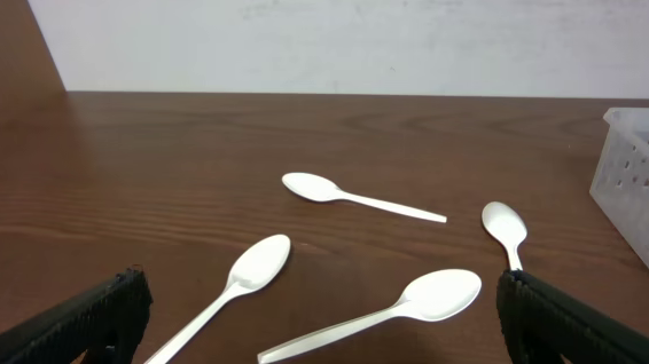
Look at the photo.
**Suppose a robot must pull the white basket located at (635, 191), not push it, so it ends up further off-centre in the image. Which side of the white basket located at (635, 191) should the gripper hold, left or right?**
right

**Sorting the image centre and the white basket located at (635, 191) by x descending, which comes first, the centre or the object?**
the object

